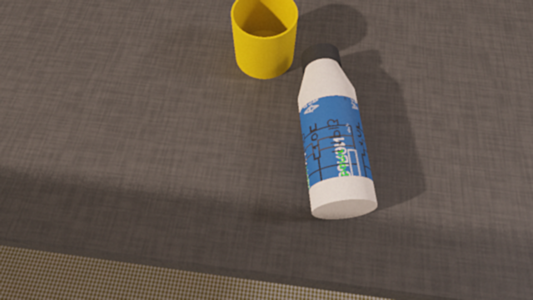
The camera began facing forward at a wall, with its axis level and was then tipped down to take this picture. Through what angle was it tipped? 64 degrees
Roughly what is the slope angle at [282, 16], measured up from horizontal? 90 degrees
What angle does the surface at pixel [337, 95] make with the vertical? 81 degrees
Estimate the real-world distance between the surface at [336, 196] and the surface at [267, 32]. 17.0 centimeters
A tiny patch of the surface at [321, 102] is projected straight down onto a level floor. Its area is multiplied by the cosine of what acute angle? 24 degrees
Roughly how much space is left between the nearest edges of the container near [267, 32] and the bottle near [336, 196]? 0.9 centimeters
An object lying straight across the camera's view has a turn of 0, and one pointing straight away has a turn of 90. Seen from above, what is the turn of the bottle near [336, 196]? 86 degrees
